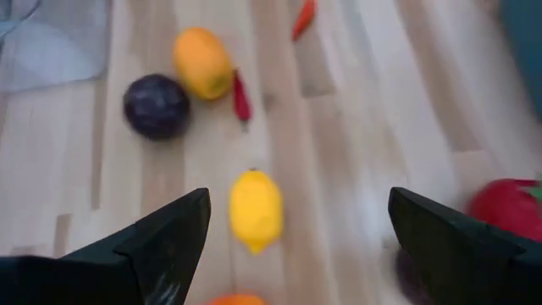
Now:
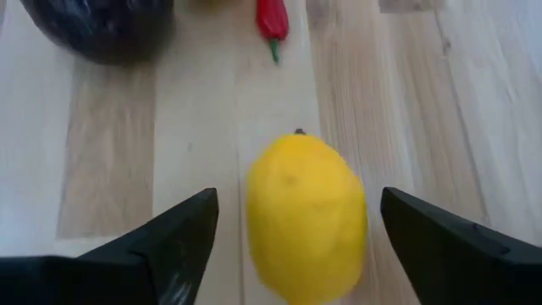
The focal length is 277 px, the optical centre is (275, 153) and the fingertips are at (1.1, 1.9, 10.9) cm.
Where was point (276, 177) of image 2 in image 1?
[240, 191]
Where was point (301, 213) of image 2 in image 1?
[249, 208]
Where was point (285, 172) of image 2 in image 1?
[242, 191]
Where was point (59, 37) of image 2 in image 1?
[135, 129]
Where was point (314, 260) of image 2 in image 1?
[252, 225]
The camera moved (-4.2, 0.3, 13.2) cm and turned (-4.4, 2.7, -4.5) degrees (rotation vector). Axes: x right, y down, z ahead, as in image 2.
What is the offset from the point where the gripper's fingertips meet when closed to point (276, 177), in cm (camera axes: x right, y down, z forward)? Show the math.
Same point in image 1: (240, 191)
Lens distortion: small
Without the rotation = (240, 191) rotated by (4.4, -2.7, 4.5) degrees = (225, 166)
Disparity in x = 225 - 276 = -51 px
Pixels from centre = 225 - 275 = -50 px
Depth = (focal length * move right - pixels from centre * move ahead) / disparity = (277 * (-4.2) - (-50) * 13.2) / (-51) = (-1163.4 - (-660)) / (-51) = -503.4 / (-51) = 9.9 cm
Right of the camera = (x - centre x) * depth / focal length = (276 - 275) * 9.9 / 277 = 0.0 cm
Down from the camera = (y - centre y) * depth / focal length = (177 - 153) * 9.9 / 277 = 0.9 cm
Offset = (right, down, depth) - fingertips = (0.0, 0.9, 9.9) - (1.1, 1.9, 10.9) = (-1.1, -1.0, -1.0) cm
Between the fingers? maybe
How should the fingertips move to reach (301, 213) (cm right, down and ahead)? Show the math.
Same point in image 1: (249, 208)
Lens distortion: small
Without the rotation = (249, 208) rotated by (4.4, -2.7, 4.5) degrees = (233, 184)
Disparity in x = 233 - 301 = -68 px
Pixels from centre = 233 - 275 = -42 px
Depth = (focal length * move right - pixels from centre * move ahead) / disparity = (277 * (-4.2) - (-42) * 13.2) / (-68) = (-1163.4 - (-554.4)) / (-68) = -609 / (-68) = 9.0 cm
Right of the camera = (x - centre x) * depth / focal length = (301 - 275) * 9.0 / 277 = 0.8 cm
Down from the camera = (y - centre y) * depth / focal length = (213 - 153) * 9.0 / 277 = 1.9 cm
Offset = (right, down, depth) - fingertips = (0.8, 1.9, 9.0) - (1.1, 1.9, 10.9) = (-0.3, 0.0, -1.9) cm
Between the fingers? yes
